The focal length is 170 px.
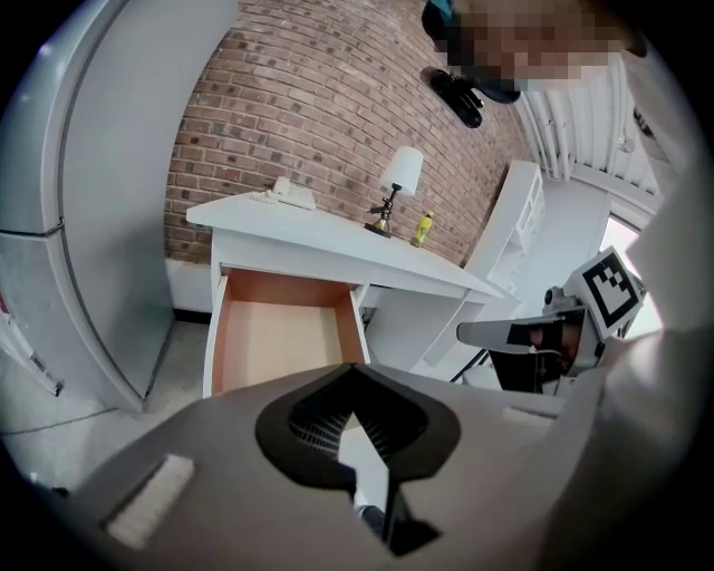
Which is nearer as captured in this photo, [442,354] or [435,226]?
[442,354]

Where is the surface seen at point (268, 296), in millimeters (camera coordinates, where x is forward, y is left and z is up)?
(376, 204, -31)

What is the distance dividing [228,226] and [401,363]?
3.316 ft

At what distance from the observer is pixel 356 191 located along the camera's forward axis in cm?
79.7

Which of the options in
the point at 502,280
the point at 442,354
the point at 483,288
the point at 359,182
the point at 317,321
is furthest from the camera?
the point at 502,280

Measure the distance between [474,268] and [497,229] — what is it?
0.423 m

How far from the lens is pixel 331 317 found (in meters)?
0.464

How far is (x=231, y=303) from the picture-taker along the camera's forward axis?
1.142 ft

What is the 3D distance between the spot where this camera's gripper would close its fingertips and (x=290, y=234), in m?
0.193

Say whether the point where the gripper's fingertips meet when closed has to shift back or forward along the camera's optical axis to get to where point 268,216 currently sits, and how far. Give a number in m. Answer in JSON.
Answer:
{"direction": "forward", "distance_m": 0.162}

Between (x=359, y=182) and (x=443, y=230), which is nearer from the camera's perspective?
(x=359, y=182)

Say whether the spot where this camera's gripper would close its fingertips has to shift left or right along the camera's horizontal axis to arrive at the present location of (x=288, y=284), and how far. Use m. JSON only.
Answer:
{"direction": "left", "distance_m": 0.155}

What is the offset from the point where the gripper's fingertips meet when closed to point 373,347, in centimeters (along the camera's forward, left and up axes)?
(103.6, -12.7, -40.1)

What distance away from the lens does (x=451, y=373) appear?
1061mm

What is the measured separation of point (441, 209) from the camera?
107.9 centimetres

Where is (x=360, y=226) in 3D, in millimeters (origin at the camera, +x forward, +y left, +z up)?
(712, -30, 246)

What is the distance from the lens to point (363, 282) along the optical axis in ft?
1.289

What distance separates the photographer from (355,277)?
0.374 meters

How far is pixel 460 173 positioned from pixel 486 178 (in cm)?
43.1

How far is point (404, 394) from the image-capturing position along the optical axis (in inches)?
2.67

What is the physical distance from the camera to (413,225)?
1057mm

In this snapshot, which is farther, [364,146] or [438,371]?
[438,371]

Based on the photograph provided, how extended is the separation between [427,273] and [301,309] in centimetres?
32.8

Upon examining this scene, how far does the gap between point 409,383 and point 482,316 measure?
1651mm

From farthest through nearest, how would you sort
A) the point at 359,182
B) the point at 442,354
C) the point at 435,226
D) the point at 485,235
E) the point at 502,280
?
1. the point at 502,280
2. the point at 485,235
3. the point at 435,226
4. the point at 442,354
5. the point at 359,182

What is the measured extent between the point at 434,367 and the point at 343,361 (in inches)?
37.95

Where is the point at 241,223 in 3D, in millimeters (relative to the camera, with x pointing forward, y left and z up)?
(192, 148, 79)
